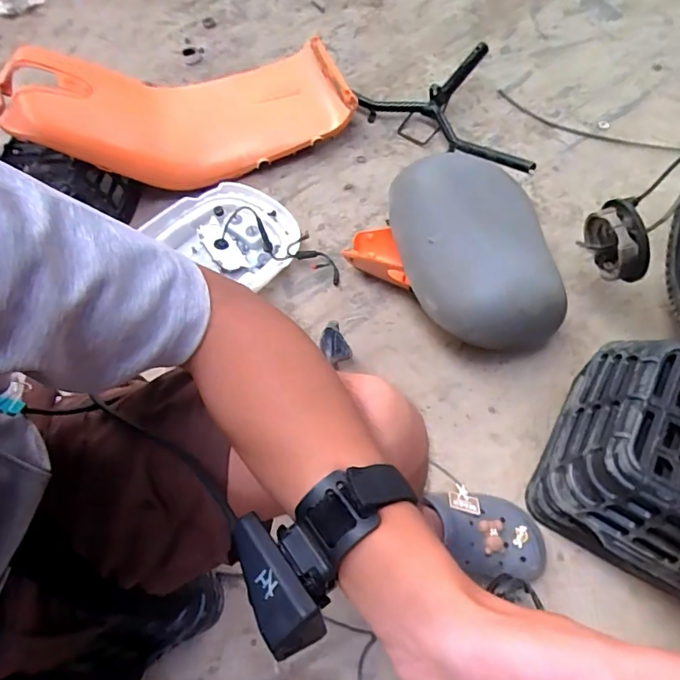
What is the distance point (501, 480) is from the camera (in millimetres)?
768

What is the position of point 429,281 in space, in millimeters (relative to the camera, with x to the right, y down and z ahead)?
(137, -88, 776)

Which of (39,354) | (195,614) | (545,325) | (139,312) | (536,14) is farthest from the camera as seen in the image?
(536,14)

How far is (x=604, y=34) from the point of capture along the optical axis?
4.027ft

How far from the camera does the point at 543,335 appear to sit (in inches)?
30.72

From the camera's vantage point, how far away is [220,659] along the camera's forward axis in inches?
26.51

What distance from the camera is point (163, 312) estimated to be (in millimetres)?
291

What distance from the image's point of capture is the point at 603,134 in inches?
42.92

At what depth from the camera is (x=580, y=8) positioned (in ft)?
4.133

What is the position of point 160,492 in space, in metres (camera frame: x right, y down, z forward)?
(-0.126, 0.107, 0.355)

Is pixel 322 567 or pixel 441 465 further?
pixel 441 465

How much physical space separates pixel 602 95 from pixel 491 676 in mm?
1245

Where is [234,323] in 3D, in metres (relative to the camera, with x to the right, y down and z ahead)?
(-0.066, -0.010, 0.317)

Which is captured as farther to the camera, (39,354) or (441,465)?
(441,465)

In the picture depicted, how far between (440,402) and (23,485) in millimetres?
591

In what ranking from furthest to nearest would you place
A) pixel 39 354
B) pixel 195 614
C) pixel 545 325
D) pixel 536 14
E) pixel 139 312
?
pixel 536 14, pixel 545 325, pixel 195 614, pixel 139 312, pixel 39 354

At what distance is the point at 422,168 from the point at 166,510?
678mm

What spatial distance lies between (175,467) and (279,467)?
10.4 cm

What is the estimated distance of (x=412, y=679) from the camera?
23.3 cm

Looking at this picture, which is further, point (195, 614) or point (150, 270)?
point (195, 614)

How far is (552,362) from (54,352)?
31.25 inches

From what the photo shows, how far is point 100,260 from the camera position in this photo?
0.866ft

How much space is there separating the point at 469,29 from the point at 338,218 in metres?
0.596
